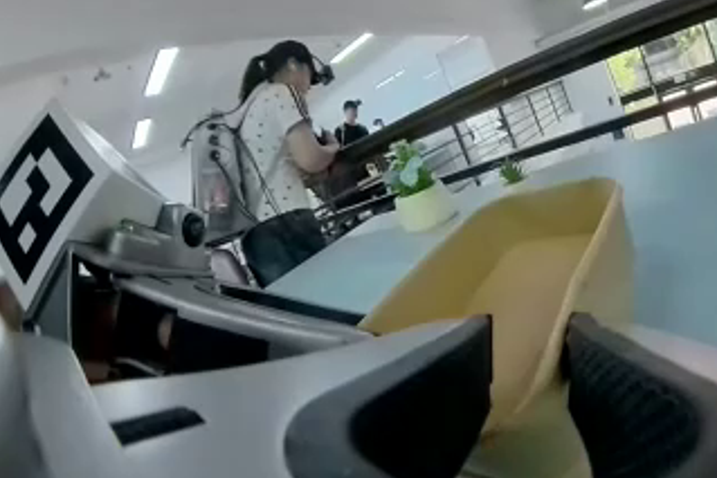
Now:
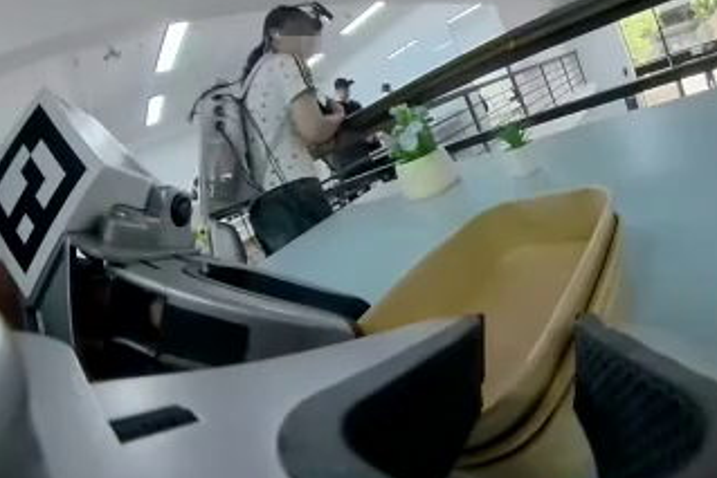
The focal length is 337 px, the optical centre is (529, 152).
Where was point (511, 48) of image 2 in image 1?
[505, 84]
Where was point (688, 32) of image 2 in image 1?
[671, 60]
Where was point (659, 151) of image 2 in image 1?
[650, 179]
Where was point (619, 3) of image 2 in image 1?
[611, 41]
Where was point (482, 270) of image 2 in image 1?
moved
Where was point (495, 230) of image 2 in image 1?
moved
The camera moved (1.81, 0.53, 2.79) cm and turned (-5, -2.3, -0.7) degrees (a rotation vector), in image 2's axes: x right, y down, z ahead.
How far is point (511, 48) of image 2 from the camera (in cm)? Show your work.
Same point in image 1: (505, 84)
Lens distortion: small
Without the rotation = (505, 84) rotated by (5, 2.3, 0.7) degrees = (519, 53)
Parallax in x = 519 - 511 = 8 px, too small to triangulate
Depth: about 82.9 cm
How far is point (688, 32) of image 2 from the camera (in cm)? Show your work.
Same point in image 1: (671, 60)
Lens distortion: too large to triangulate
Depth: about 698.1 cm
